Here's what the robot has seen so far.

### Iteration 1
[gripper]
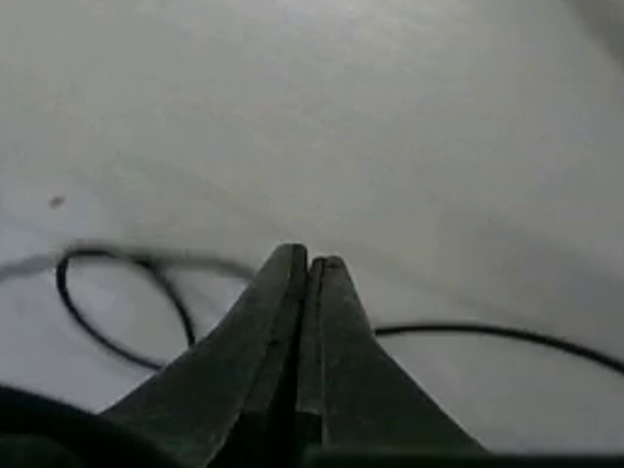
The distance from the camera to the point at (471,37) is 231 mm.

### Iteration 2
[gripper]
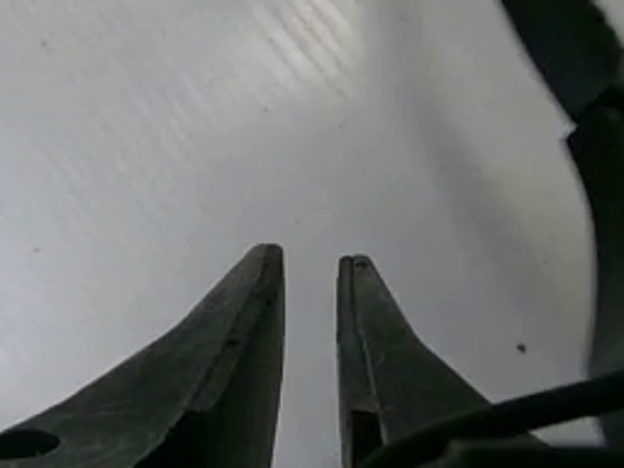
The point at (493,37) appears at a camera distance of 274 mm.
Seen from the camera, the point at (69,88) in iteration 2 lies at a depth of 276 mm.

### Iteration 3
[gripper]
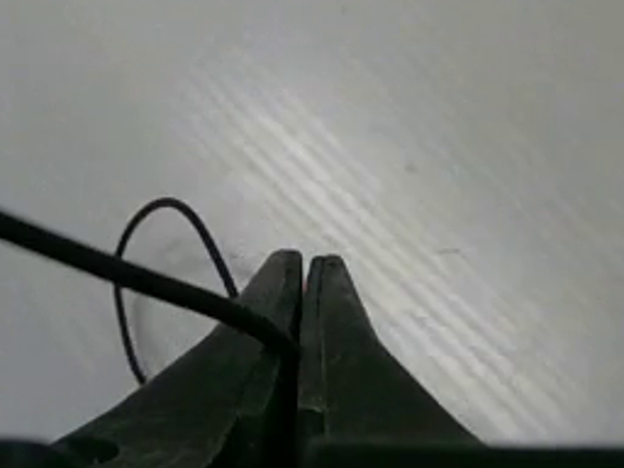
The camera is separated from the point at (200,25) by 294 mm.
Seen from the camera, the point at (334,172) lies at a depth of 269 mm.
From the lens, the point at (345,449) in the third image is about 35 mm away.
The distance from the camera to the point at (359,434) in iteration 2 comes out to 84 mm.

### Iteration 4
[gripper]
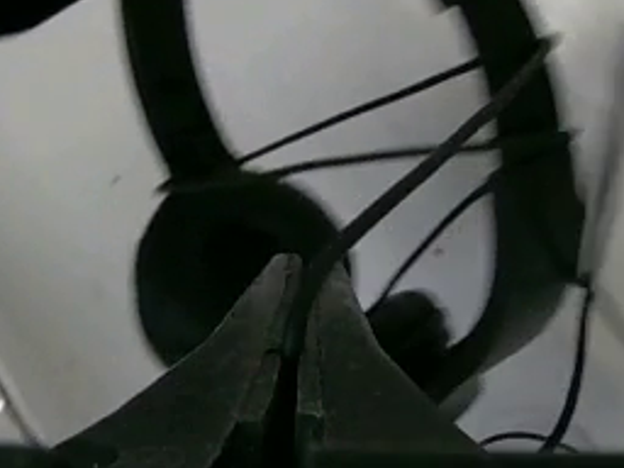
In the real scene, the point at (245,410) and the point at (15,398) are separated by 468 mm, point to point.
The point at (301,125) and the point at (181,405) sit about 359 mm from each other.
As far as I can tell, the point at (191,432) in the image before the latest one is 82 mm from the camera.
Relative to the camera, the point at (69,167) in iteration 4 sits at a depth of 510 mm.
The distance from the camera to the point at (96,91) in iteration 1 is 258 mm.
